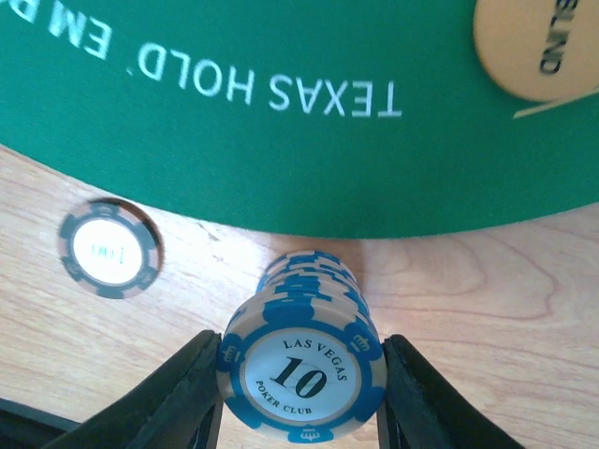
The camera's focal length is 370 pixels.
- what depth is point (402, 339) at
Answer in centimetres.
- It's 8.7 centimetres away.
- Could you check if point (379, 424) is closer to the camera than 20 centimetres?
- yes
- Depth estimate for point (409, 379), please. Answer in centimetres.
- I'd say 7.1 centimetres.
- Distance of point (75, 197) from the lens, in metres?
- Approximately 0.136 metres.
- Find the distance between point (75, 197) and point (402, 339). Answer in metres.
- About 0.125 metres.
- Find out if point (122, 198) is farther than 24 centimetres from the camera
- no
